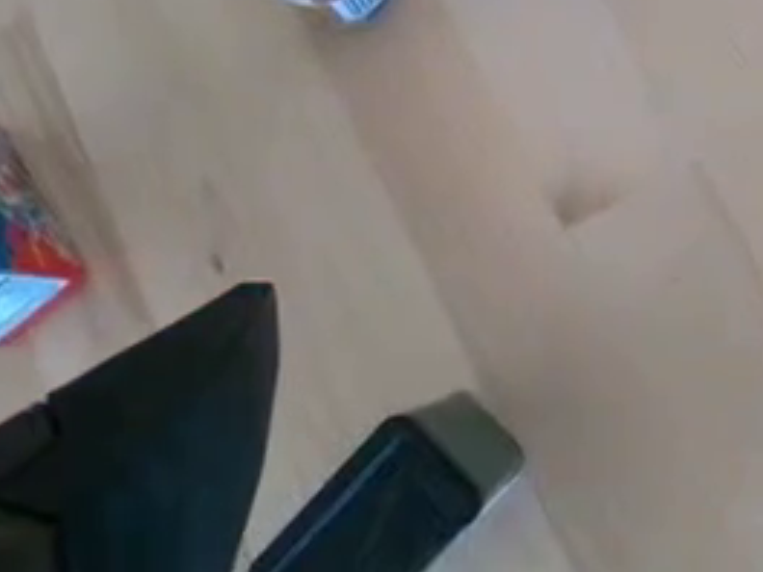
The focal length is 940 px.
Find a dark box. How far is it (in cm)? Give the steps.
Pixel: (382, 524)
Endpoints: (337, 474), (429, 566)
Span in the image = sqrt((429 - 337)^2 + (566 - 474)^2) = 130 px
Actual span: about 3.0 cm
Depth = focal length * actual span / span in the image = 940 * 3.0 / 130 = 21.7 cm
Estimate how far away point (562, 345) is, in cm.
29.8
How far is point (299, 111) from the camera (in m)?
0.33
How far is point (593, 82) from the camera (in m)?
0.31
